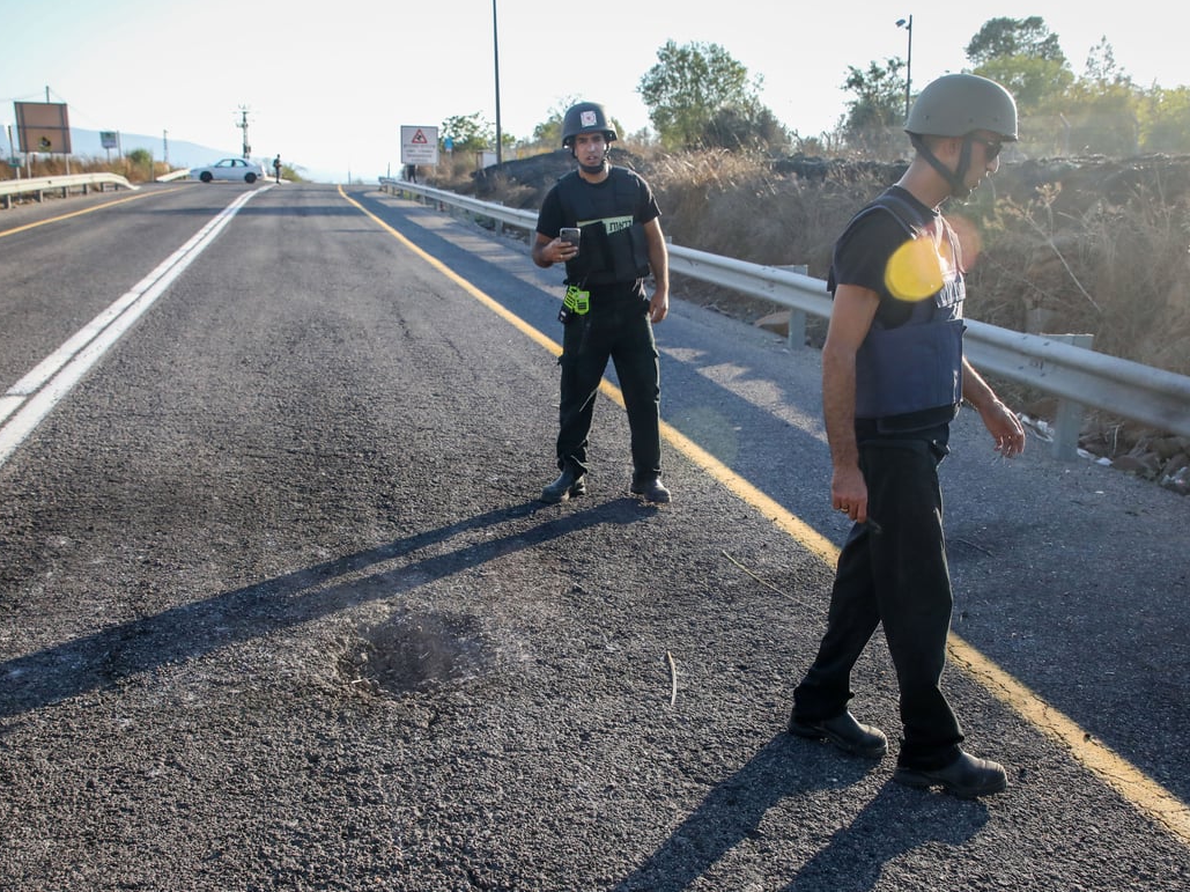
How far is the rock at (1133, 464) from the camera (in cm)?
586.7
